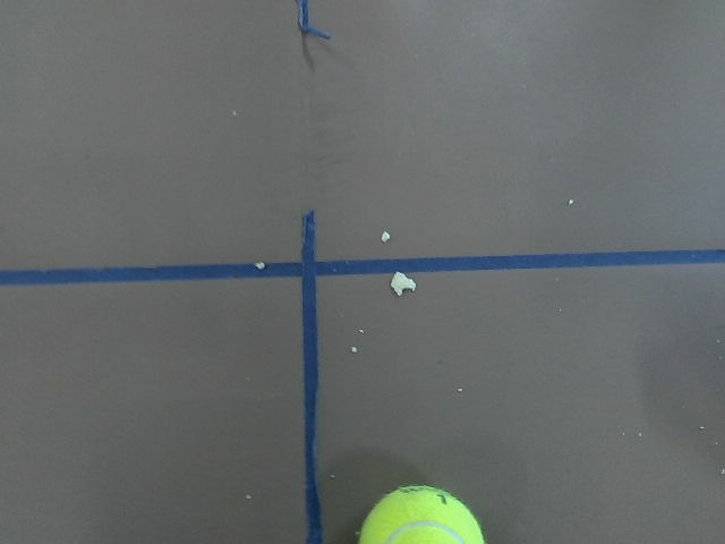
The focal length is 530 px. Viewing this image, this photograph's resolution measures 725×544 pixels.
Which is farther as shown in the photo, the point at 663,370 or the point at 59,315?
the point at 663,370

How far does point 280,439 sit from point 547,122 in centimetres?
28.7

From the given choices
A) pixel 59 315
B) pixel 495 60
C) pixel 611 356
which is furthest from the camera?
pixel 495 60

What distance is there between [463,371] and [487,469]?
6.3 centimetres

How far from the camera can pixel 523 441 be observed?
34.1cm

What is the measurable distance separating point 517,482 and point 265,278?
8.20 inches

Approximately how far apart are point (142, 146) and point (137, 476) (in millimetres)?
212

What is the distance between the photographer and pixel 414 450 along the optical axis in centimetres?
33.5

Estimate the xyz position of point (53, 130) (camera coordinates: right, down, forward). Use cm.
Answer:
(-20.7, -9.6, 35.1)

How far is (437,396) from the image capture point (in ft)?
1.121

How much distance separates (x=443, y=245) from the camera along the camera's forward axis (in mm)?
359

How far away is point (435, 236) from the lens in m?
0.360

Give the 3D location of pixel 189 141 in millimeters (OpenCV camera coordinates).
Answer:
(-118, -91, 358)

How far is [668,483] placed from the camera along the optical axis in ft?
1.131

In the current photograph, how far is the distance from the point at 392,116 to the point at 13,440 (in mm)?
320

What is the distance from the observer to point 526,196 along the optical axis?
370 millimetres

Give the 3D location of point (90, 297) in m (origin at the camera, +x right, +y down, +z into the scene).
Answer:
(-0.174, 0.014, 0.335)

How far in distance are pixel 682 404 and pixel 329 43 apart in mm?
350

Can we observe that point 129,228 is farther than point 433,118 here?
No

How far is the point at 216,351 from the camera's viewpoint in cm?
33.5

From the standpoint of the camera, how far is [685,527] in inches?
13.40

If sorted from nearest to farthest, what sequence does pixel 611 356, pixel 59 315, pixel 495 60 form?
pixel 59 315 → pixel 611 356 → pixel 495 60

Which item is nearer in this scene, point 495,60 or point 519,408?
point 519,408
